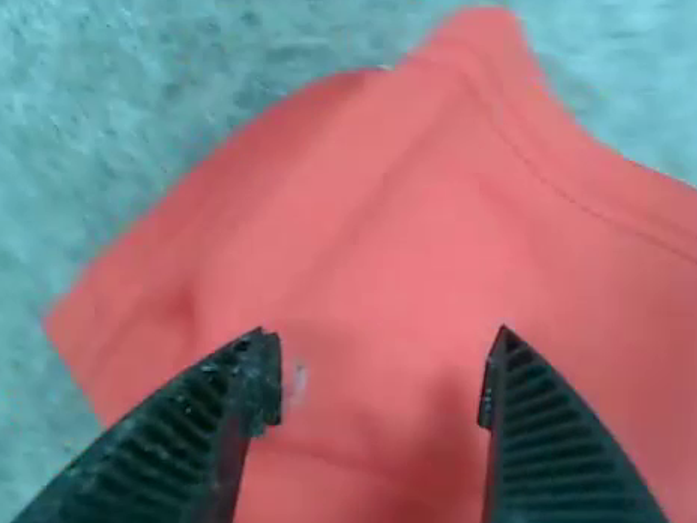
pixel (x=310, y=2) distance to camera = 171 mm
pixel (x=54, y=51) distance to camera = 163 mm
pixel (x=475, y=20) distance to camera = 175 mm
